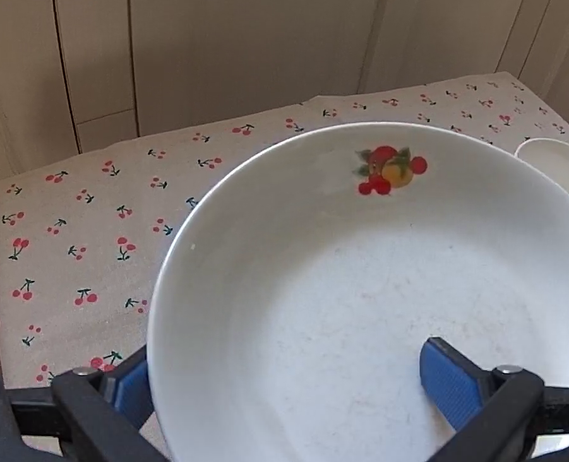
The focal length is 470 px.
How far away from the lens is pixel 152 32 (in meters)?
0.528

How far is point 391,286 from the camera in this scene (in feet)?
0.565

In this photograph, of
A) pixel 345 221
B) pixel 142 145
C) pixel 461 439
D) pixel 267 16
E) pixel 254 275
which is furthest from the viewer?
pixel 267 16

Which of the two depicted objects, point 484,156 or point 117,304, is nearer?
point 484,156

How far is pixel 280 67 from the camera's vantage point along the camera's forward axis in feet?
2.188

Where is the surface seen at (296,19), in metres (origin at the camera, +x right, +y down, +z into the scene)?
(0.015, -0.296, 0.615)

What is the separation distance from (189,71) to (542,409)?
59.8 cm

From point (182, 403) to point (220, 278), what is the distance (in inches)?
1.77

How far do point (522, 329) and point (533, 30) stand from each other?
0.886 m

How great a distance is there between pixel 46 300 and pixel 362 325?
0.196 meters

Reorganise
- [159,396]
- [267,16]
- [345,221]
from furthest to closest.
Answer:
[267,16] → [345,221] → [159,396]

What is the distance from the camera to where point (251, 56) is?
628mm

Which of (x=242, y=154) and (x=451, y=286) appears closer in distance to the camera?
(x=451, y=286)

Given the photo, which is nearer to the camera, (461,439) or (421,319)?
(461,439)

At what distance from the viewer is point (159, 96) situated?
1.981ft

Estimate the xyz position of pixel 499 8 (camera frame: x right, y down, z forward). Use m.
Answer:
(0.420, -0.440, 0.782)

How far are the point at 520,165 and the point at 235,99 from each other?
0.544 m

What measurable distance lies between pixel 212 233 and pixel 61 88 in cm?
47.6

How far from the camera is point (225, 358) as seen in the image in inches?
5.62

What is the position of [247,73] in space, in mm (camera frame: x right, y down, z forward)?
(-54, -225, 647)

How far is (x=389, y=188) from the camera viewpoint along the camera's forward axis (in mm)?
190

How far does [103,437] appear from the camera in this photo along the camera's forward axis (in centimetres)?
7.3

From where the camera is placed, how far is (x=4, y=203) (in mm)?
302
